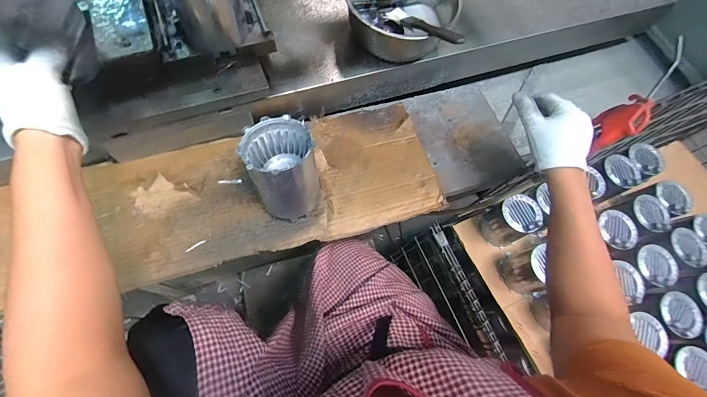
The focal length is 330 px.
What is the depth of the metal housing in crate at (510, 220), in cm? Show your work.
Edge pixels: (480, 234), (539, 206)
Actual span ≈ 14.9 cm
Span in pixels = sqrt((539 - 480)^2 + (234 - 206)^2) = 65 px
Depth = focal length * actual span / span in pixels = 330 * 14.9 / 65 = 75.6 cm
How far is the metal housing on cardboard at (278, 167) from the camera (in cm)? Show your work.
Edge pixels: (261, 118), (309, 214)
Actual span ≈ 15.3 cm
Span in pixels = sqrt((309 - 261)^2 + (214 - 118)^2) = 107 px
Depth = focal length * actual span / span in pixels = 330 * 15.3 / 107 = 47.2 cm
